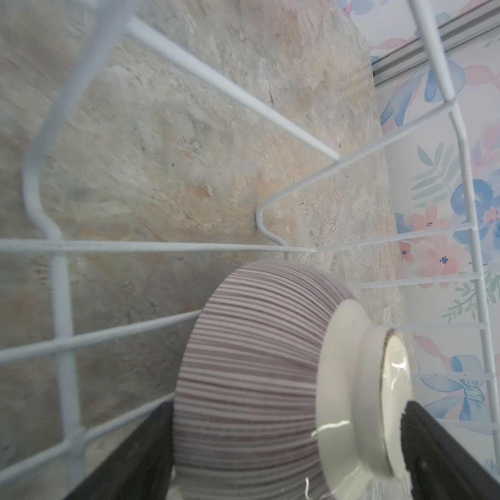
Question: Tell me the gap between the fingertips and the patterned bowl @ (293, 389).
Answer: 14 mm

